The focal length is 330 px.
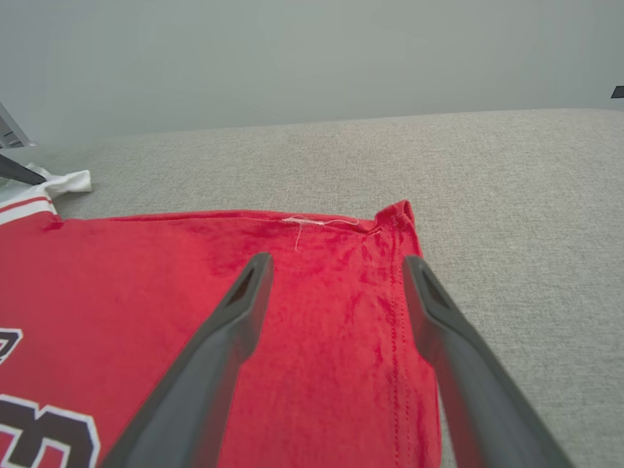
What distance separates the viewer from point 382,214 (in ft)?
0.666

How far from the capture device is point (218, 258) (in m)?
0.204

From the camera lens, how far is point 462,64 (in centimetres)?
47.9

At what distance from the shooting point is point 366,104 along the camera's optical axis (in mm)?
548

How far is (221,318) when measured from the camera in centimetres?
8.0

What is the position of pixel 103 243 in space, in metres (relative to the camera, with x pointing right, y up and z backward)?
(-0.142, -0.007, -0.224)

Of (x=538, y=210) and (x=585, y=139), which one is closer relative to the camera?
(x=538, y=210)

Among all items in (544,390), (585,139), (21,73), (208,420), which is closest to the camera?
(208,420)

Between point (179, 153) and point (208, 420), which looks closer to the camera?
point (208, 420)

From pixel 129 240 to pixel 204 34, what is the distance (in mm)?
426

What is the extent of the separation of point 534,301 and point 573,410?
0.053 metres

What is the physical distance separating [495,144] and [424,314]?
0.254 meters

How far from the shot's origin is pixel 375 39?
47.4cm

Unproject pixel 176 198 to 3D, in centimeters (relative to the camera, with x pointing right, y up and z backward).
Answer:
(-10.8, 2.8, -26.2)

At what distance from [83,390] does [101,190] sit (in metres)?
0.191

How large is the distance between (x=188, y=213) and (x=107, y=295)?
7.2 centimetres

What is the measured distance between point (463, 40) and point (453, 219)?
1.276 feet

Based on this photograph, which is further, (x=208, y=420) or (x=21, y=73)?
(x=21, y=73)

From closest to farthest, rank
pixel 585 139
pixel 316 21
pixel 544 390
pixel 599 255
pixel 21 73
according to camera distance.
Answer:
1. pixel 544 390
2. pixel 599 255
3. pixel 585 139
4. pixel 316 21
5. pixel 21 73

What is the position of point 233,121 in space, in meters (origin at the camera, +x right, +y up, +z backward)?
(-0.145, 0.210, -0.607)

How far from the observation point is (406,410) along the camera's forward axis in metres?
0.133

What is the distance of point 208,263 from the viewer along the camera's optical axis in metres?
0.201

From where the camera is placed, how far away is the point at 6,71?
0.598 meters
